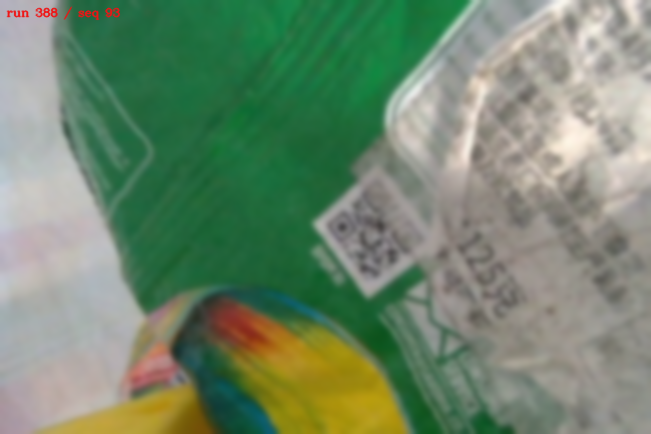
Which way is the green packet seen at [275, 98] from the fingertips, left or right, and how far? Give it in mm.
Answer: left by 14 mm
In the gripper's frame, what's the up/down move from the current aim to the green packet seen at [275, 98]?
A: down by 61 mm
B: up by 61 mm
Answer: B
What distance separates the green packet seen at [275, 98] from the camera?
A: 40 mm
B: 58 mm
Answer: B
